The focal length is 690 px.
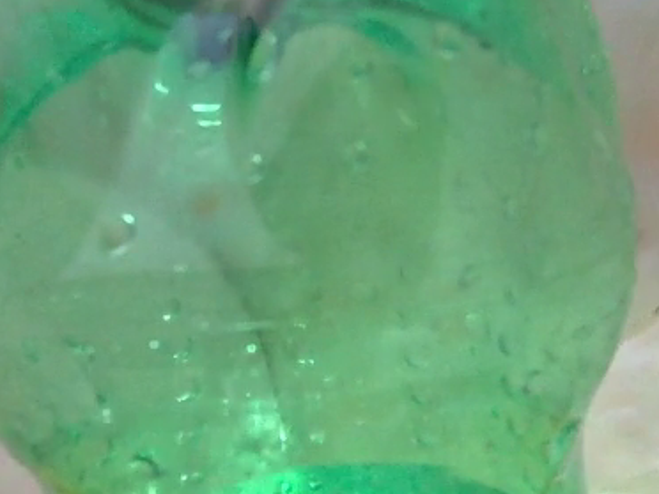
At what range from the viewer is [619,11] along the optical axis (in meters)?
0.179

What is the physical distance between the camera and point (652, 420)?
0.174 metres

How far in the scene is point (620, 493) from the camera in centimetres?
17.7

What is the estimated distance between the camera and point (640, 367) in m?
0.175

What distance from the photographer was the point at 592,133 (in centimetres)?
17.8

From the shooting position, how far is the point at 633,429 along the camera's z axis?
176mm

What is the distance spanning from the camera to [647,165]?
175 mm

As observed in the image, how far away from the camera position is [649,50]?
0.175m

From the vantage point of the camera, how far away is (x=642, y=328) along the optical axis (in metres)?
0.175
